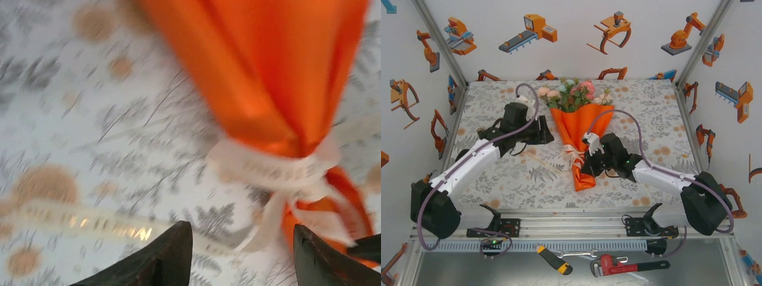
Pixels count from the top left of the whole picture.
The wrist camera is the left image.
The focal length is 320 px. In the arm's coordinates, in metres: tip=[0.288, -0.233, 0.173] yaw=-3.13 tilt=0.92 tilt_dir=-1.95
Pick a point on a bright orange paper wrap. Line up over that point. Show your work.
Bright orange paper wrap: pixel (267, 65)
Spot straight below the gripper: (165, 203)
Offset right in the picture ~ 0.075 m
Offset up in the picture ~ 0.118 m
Picture right, in the arm's axes = (cos(yaw), sin(yaw)) = (cos(-3.13), sin(-3.13)) = (-1.000, -0.012)
Picture up, in the arm's axes = (-sin(yaw), cos(yaw)) = (0.012, -1.000)
Move = offset right * picture right + offset up * picture up = 0.075 * (-1.000, -0.012) + 0.118 * (0.012, -1.000) = (-0.074, -0.119) m
Target = tip + move = (0.288, -0.233) + (-0.074, -0.119) = (0.214, -0.352) m
Length of the move = sqrt((-0.074)**2 + (-0.119)**2) = 0.140 m
Lined up before the move (within 0.02 m)? 0.140 >= 0.02, so no
